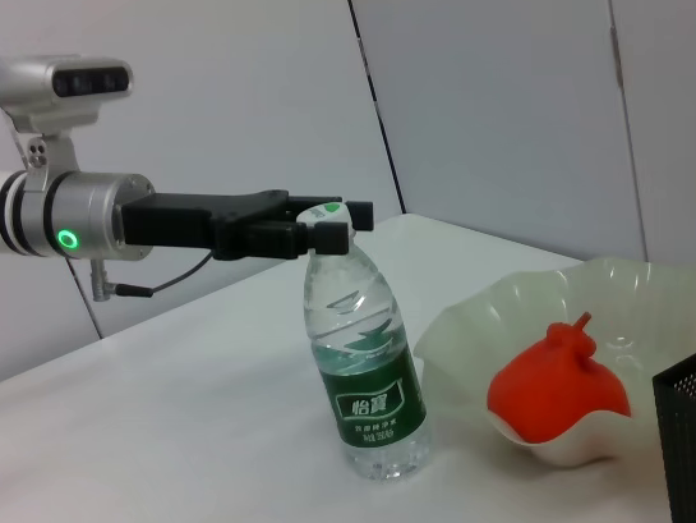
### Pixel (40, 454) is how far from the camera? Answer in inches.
26.0 inches

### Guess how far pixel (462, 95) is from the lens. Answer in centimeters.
80.3 centimeters

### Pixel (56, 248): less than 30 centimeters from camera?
No

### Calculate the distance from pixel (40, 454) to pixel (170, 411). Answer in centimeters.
11.0 centimeters

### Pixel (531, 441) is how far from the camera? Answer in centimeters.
44.7 centimeters

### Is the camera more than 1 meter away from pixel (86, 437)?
No

